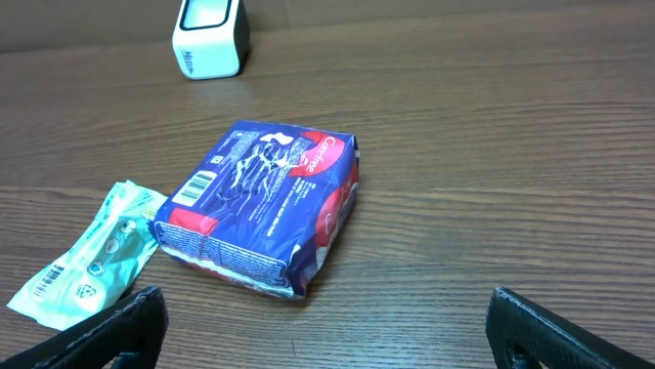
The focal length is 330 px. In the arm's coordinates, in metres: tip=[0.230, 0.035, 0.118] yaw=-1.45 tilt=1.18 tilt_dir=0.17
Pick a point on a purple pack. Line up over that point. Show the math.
Purple pack: pixel (249, 220)
Spot straight below the gripper: below the picture
Error right in the picture ~ -0.059 m
Error up in the picture ~ 0.090 m
Picture right, in the arm's axes = (cos(yaw), sin(yaw)) = (cos(-1.45), sin(-1.45)) = (0.121, -0.993)
Picture up, in the arm's axes = (-sin(yaw), cos(yaw)) = (0.993, 0.121)
Move = error right * picture right + error up * picture up = -0.059 * (0.121, -0.993) + 0.090 * (0.993, 0.121) = (0.082, 0.069) m
Target = tip + move = (0.230, 0.035) + (0.082, 0.069) = (0.312, 0.104) m
Distance to move = sqrt(0.082**2 + 0.069**2) = 0.107 m
Lined up to begin with (within 0.02 m)? 0.107 >= 0.02, so no
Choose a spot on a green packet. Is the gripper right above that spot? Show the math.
Green packet: pixel (80, 283)
Spot straight below the gripper: below the picture
Error right in the picture ~ -0.188 m
Error up in the picture ~ 0.067 m
Picture right, in the arm's axes = (cos(yaw), sin(yaw)) = (cos(-1.45), sin(-1.45)) = (0.121, -0.993)
Picture up, in the arm's axes = (-sin(yaw), cos(yaw)) = (0.993, 0.121)
Move = error right * picture right + error up * picture up = -0.188 * (0.121, -0.993) + 0.067 * (0.993, 0.121) = (0.044, 0.195) m
Target = tip + move = (0.230, 0.035) + (0.044, 0.195) = (0.274, 0.230) m
Distance to move = sqrt(0.044**2 + 0.195**2) = 0.200 m
Lined up (within 0.02 m)? 0.200 >= 0.02, so no
